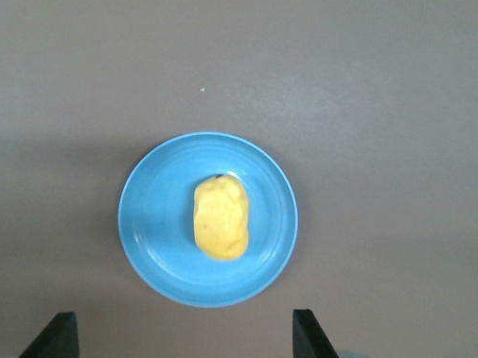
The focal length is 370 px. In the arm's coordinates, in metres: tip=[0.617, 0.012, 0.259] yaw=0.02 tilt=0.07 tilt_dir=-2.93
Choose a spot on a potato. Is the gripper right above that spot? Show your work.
Potato: at (221, 216)
Where the gripper would land: (210, 217)
Error right in the picture ≈ 0.011 m
Error up in the picture ≈ 0.001 m
Picture right, in the arm's axes = (cos(yaw), sin(yaw)) = (cos(0.02), sin(0.02)) = (1.000, 0.020)
Picture up, in the arm's axes = (-sin(yaw), cos(yaw)) = (-0.020, 1.000)
Move = error right * picture right + error up * picture up = 0.011 * (1.000, 0.020) + 0.001 * (-0.020, 1.000) = (0.011, 0.001) m
Goal = tip + move = (0.617, 0.012) + (0.011, 0.001) = (0.628, 0.013) m
Distance to move = sqrt(0.011^2 + 0.001^2) = 0.011 m
Lined up (within 0.02 m)? 0.011 < 0.02, so yes
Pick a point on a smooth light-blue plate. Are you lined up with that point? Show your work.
Smooth light-blue plate: at (157, 197)
Where the gripper would land: (210, 217)
Error right in the picture ≈ -0.062 m
Error up in the picture ≈ 0.013 m
Picture right, in the arm's axes = (cos(yaw), sin(yaw)) = (cos(0.02), sin(0.02)) = (1.000, 0.020)
Picture up, in the arm's axes = (-sin(yaw), cos(yaw)) = (-0.020, 1.000)
Move = error right * picture right + error up * picture up = -0.062 * (1.000, 0.020) + 0.013 * (-0.020, 1.000) = (-0.062, 0.012) m
Goal = tip + move = (0.617, 0.012) + (-0.062, 0.012) = (0.555, 0.024) m
Distance to move = sqrt((-0.062)^2 + 0.012^2) = 0.063 m
Lined up (within 0.02 m)? 0.063 >= 0.02, so no
